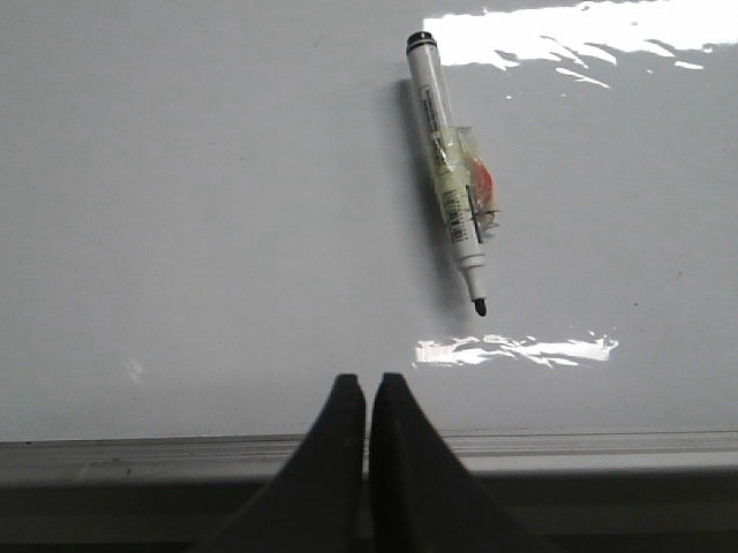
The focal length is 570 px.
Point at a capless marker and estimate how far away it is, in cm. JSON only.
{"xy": [447, 184], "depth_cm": 26.7}
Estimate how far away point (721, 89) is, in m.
0.299
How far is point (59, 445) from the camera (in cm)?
25.8
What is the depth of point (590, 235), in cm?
28.2
